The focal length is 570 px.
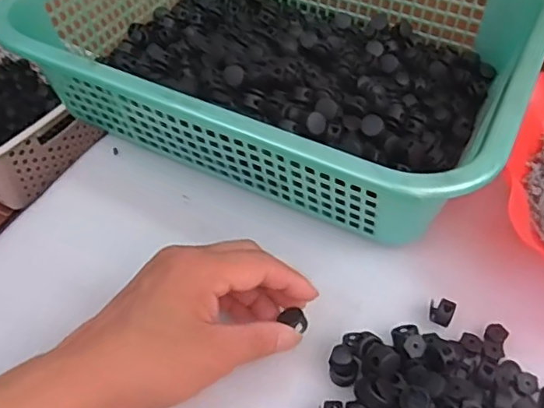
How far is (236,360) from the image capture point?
0.315m

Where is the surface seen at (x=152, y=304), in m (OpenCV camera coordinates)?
(-0.060, 0.051, 0.293)

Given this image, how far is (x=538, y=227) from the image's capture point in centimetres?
40.2

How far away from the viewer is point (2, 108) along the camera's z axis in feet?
2.440

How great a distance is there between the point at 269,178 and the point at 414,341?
14.8 cm

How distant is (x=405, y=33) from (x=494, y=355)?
31.5 centimetres

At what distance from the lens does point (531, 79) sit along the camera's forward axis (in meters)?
0.373

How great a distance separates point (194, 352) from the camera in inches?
11.85

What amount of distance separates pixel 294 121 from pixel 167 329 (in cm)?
17.9

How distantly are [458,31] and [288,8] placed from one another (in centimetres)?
17.3

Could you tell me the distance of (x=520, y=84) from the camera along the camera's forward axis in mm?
369

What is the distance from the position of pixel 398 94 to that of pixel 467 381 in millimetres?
228

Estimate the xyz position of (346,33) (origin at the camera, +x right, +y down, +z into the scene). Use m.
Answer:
(0.074, -0.167, 0.549)

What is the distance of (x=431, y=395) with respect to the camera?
1.076 ft

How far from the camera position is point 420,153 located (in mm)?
400

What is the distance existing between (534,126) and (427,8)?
0.161 meters

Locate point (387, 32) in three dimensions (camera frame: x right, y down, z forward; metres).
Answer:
(0.111, -0.164, 0.535)

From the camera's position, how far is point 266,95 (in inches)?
16.87
